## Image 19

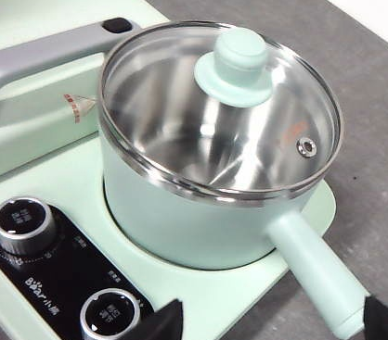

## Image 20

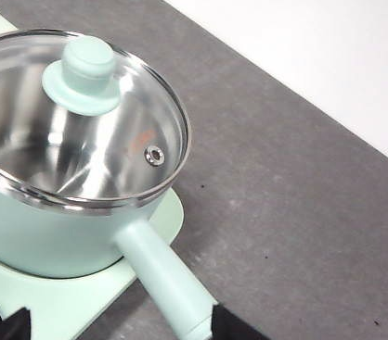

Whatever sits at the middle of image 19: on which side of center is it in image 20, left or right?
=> Left.
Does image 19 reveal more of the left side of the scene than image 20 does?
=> Yes.
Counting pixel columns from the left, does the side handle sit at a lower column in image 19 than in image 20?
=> No.
